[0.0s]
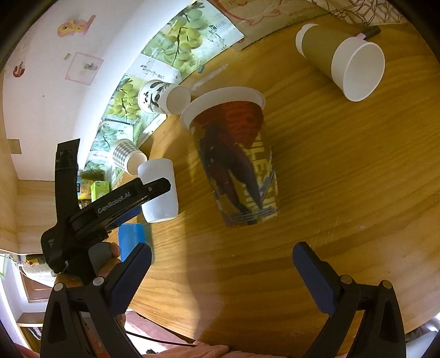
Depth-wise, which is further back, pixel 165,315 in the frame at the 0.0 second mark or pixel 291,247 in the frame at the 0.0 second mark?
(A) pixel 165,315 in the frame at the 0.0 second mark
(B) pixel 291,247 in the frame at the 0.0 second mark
(A)
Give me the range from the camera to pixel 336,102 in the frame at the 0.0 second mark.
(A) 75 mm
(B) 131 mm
(B)
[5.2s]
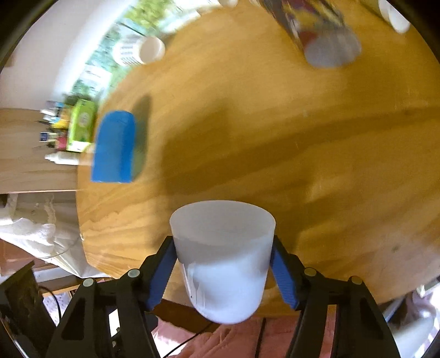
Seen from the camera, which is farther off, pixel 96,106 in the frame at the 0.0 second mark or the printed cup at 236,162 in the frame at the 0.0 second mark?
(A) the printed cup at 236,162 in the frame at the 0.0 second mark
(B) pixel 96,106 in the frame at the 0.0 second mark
(B)
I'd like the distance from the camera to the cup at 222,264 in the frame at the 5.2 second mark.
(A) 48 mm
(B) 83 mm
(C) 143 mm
(B)
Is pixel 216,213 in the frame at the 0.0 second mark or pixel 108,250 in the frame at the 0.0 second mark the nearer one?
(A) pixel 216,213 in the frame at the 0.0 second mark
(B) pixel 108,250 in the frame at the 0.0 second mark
(B)
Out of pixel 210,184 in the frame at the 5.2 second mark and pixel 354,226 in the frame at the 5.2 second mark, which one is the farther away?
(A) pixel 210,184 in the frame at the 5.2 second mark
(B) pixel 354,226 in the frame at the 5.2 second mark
(A)
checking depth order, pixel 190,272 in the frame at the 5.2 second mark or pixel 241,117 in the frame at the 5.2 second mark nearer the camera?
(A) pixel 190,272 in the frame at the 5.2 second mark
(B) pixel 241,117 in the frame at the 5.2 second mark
(A)
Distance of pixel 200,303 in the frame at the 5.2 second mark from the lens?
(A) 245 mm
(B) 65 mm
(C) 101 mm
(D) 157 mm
(C)
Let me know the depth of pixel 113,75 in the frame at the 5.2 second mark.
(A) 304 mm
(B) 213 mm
(A)
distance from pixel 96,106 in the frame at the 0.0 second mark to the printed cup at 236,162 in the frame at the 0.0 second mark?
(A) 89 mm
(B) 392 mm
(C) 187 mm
(B)
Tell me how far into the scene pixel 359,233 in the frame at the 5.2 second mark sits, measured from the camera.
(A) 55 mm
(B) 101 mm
(B)
